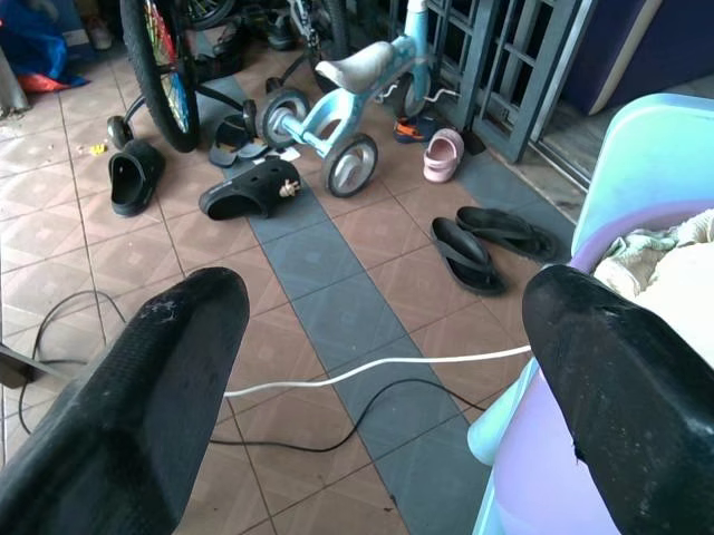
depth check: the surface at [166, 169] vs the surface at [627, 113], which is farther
The surface at [166, 169] is the farther one.

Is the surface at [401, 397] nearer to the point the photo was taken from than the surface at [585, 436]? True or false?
false

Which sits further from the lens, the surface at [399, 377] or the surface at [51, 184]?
the surface at [51, 184]

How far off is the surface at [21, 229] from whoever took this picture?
It's 112.8 centimetres away.

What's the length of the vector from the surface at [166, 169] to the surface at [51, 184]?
30.7 centimetres

